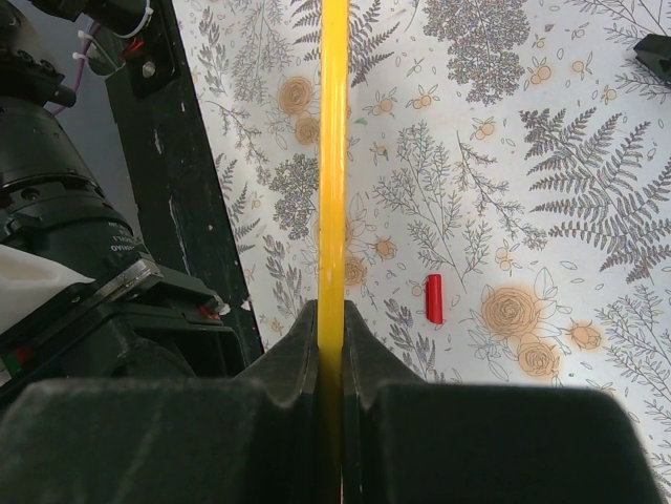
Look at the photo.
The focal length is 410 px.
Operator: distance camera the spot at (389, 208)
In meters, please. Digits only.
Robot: 0.375
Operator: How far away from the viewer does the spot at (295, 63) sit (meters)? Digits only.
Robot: 0.419
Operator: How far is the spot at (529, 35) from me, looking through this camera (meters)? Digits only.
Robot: 0.335
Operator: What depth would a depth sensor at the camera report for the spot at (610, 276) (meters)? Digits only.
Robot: 0.307
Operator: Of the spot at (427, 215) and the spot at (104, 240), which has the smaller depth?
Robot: spot at (104, 240)
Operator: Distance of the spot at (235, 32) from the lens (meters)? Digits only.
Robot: 0.450
